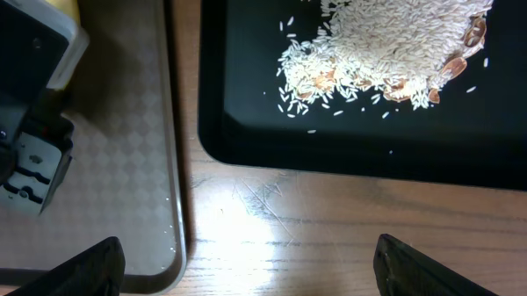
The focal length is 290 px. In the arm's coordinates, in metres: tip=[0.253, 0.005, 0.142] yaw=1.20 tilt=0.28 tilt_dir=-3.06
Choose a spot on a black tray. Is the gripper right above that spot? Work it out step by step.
Black tray: pixel (455, 141)
Where the gripper would land: (267, 166)
Error right in the picture ≈ 0.146 m
Error up in the picture ≈ 0.025 m
Picture right, in the arm's axes = (cos(yaw), sin(yaw)) = (cos(1.20), sin(1.20)) = (0.362, 0.932)
Picture up, in the arm's axes = (-sin(yaw), cos(yaw)) = (-0.932, 0.362)
Move = error right × picture right + error up × picture up = 0.146 × (0.362, 0.932) + 0.025 × (-0.932, 0.362) = (0.030, 0.145) m
Goal = tip + move = (0.253, 0.005) + (0.030, 0.145) = (0.283, 0.150) m
Length of the move = √(0.030² + 0.145²) = 0.148 m
Lined up (within 0.02 m)? 0.148 ≥ 0.02, so no
